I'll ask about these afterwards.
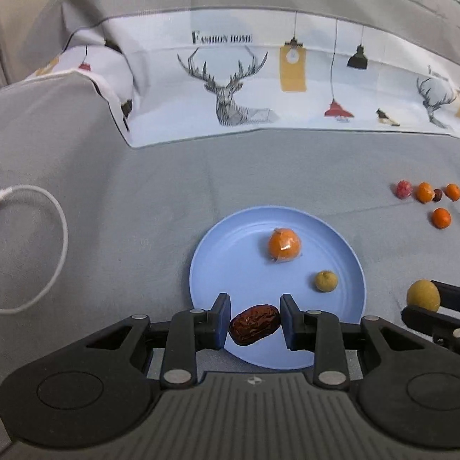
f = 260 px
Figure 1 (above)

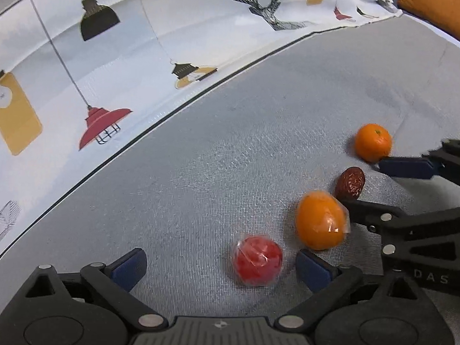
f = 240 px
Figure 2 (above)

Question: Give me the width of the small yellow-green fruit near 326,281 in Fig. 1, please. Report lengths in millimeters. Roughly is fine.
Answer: 29 mm

